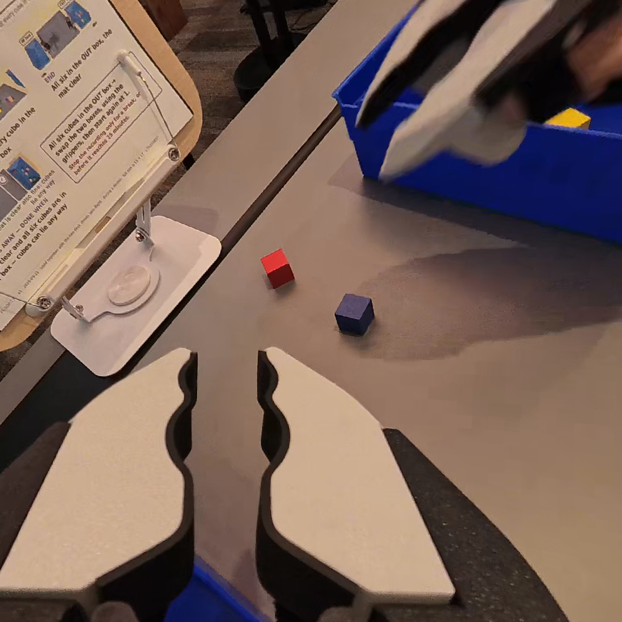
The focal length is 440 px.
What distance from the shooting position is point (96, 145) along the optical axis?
1.297ft

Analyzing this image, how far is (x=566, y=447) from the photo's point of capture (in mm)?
334

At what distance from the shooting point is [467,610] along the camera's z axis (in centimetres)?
6.0

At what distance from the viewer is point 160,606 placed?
6.4 centimetres

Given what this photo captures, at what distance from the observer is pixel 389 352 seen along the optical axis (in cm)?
41.1

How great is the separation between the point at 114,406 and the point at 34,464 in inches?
0.86

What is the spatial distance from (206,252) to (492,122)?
1.194 feet

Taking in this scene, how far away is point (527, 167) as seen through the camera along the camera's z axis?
1.363 ft

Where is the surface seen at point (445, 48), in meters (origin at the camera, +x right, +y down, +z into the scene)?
(0.067, -0.138, 0.284)

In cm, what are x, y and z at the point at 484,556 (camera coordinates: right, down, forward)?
(2.7, 4.0, 7.0)

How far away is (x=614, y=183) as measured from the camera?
0.38 meters

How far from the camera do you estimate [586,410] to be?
1.138 feet

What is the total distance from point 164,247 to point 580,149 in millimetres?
434

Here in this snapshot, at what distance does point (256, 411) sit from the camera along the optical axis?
40.3 centimetres

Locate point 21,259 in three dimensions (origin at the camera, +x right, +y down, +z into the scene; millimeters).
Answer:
(-256, -44, 354)
